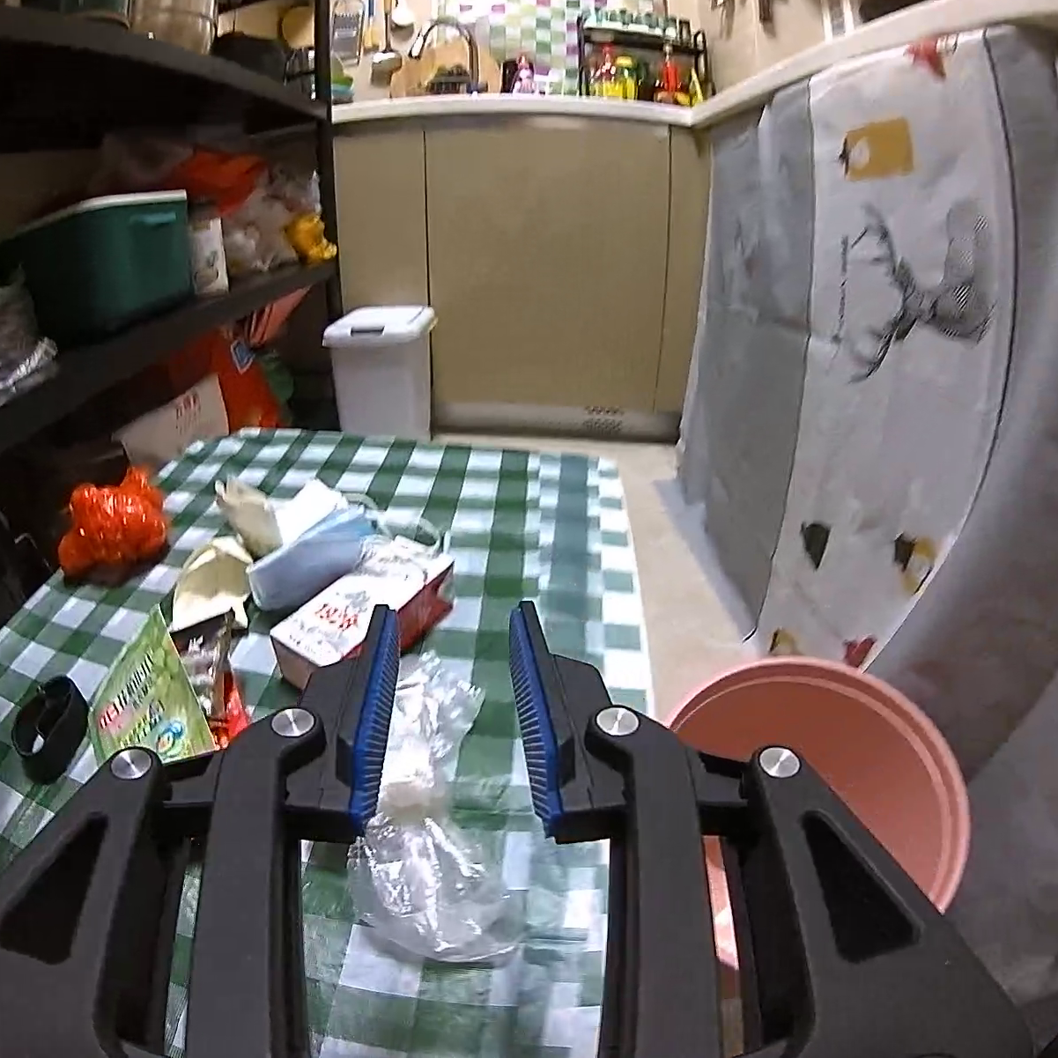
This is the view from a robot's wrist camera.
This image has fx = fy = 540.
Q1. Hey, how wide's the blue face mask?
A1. 1.4 inches

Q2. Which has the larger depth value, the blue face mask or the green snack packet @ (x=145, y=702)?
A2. the blue face mask

